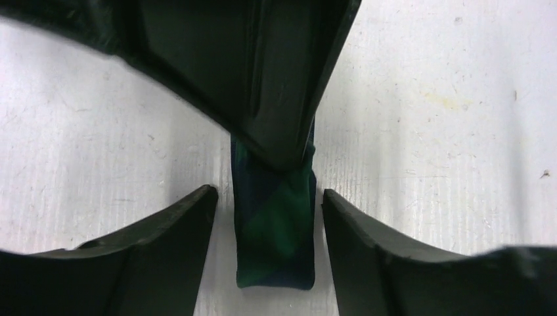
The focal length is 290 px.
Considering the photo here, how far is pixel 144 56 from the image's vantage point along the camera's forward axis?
7.5 cm

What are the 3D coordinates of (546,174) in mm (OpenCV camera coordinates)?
(161, 8, 168)

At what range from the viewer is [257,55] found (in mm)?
85

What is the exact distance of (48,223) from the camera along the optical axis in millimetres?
146

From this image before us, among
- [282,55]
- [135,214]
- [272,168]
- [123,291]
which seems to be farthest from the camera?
[135,214]

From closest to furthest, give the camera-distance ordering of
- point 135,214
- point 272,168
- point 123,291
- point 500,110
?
point 123,291 < point 272,168 < point 135,214 < point 500,110

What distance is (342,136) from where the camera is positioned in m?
0.16

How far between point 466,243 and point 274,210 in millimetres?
119

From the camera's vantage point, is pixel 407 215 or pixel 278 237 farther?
pixel 407 215

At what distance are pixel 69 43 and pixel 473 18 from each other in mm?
237

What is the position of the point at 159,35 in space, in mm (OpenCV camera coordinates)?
(-31, -34, 75)

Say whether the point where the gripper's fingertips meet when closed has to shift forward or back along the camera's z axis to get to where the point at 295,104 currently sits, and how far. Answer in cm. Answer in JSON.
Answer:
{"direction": "back", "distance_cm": 5.0}

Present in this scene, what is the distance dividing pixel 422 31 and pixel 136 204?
0.628 ft

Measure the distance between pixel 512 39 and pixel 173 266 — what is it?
0.739ft

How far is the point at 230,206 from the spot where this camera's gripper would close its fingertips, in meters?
0.02

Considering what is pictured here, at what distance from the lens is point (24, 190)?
146 millimetres

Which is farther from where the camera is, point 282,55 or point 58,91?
point 58,91

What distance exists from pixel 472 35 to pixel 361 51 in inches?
2.81

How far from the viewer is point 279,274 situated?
135mm

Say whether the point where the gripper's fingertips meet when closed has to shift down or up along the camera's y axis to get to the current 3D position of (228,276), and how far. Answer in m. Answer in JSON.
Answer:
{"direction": "down", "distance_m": 0.044}

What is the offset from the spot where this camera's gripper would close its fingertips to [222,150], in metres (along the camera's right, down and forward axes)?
(-0.024, -0.023, 0.005)

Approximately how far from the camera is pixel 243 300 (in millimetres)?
150

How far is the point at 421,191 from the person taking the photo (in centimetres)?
16.2

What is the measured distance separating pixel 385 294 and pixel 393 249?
0.01 metres

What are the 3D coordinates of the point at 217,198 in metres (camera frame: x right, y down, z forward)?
(-0.032, 0.020, 0.153)

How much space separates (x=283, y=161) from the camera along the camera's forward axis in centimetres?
11.6

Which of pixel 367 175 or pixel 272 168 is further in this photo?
pixel 367 175
